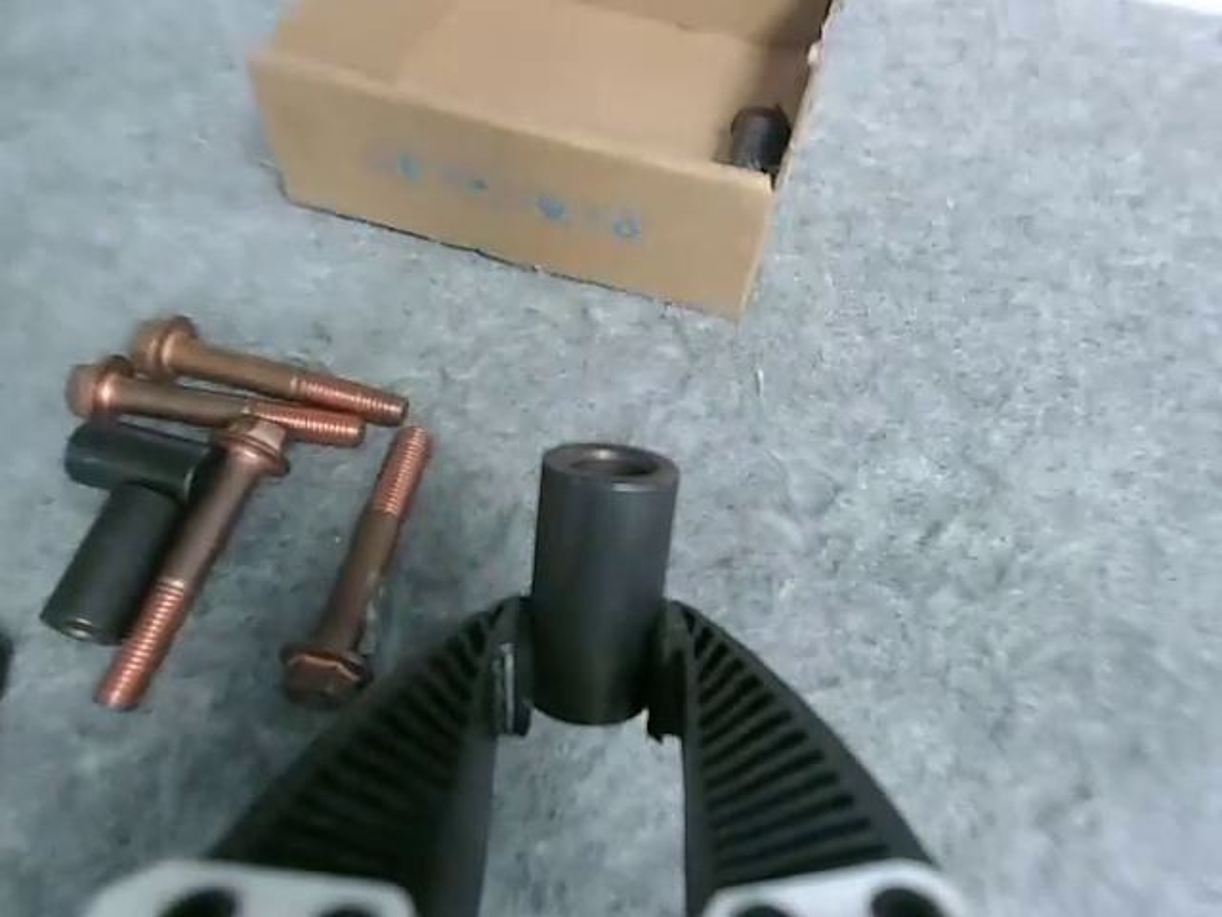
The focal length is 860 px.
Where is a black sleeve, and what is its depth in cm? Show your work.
Location: (606, 575)
Opposite edges: (585, 725), (613, 444)
Size in pixels = √((613 - 585)² + (725 - 444)²) = 282 px
True size ≈ 3.9 cm
Distance = focal length × true size / size in pixels = 860 × 3.9 / 282 = 11.9 cm
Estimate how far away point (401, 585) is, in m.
0.208
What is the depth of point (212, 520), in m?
0.207
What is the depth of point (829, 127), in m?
0.315
